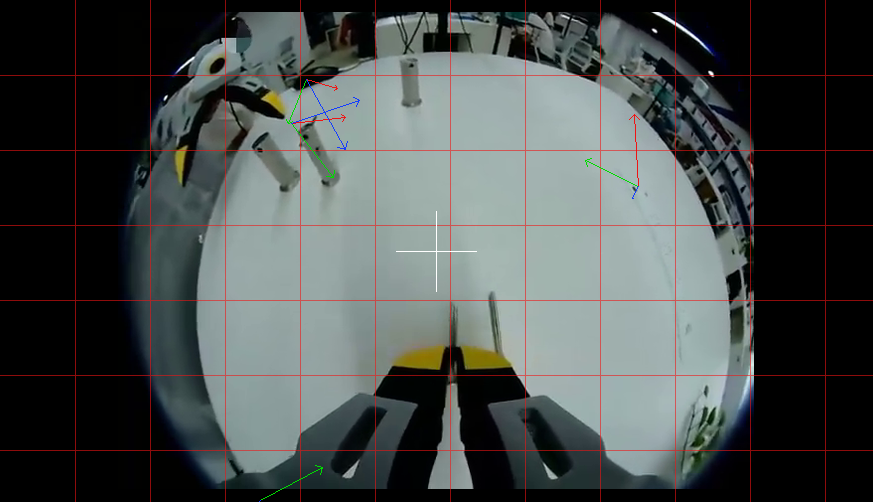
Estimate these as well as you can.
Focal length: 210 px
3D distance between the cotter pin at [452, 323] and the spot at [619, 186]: 28 centimetres
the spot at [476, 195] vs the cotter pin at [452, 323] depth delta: 4 centimetres
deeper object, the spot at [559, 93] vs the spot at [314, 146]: the spot at [559, 93]
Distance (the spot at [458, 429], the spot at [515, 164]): 24 centimetres
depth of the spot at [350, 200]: 17 centimetres
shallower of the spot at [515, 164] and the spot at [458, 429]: the spot at [458, 429]
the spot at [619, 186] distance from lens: 20 centimetres
